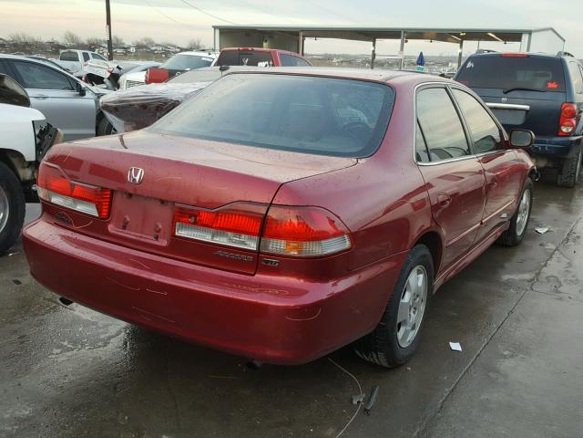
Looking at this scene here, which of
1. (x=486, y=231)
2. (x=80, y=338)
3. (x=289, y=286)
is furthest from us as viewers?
(x=486, y=231)

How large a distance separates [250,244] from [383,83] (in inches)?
58.5

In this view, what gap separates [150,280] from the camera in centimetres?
252

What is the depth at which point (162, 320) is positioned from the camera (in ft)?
8.36

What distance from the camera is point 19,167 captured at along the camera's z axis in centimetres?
490

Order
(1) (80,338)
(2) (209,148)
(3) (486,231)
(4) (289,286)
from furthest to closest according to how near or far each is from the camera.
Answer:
(3) (486,231)
(1) (80,338)
(2) (209,148)
(4) (289,286)

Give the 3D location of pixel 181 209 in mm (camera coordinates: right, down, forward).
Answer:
(-477, -42, 2496)

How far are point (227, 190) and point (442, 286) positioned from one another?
8.85 ft

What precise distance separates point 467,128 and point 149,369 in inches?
105

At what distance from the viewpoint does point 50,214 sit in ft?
9.95

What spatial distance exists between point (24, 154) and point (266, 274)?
131 inches

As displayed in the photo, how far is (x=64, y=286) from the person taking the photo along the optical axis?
9.31 ft

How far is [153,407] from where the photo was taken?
2.77 metres

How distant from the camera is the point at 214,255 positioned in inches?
96.8

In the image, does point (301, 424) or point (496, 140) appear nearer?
point (301, 424)

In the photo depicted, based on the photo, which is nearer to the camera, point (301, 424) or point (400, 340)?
point (301, 424)

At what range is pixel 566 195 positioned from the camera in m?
8.41

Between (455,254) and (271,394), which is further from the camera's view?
(455,254)

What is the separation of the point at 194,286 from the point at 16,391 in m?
1.19

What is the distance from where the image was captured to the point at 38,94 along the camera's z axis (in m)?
8.38

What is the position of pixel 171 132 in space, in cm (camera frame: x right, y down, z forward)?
(-69, -50, 330)

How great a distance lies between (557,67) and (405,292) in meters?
6.66

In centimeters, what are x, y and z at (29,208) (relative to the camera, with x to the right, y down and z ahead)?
(-294, -12, 644)
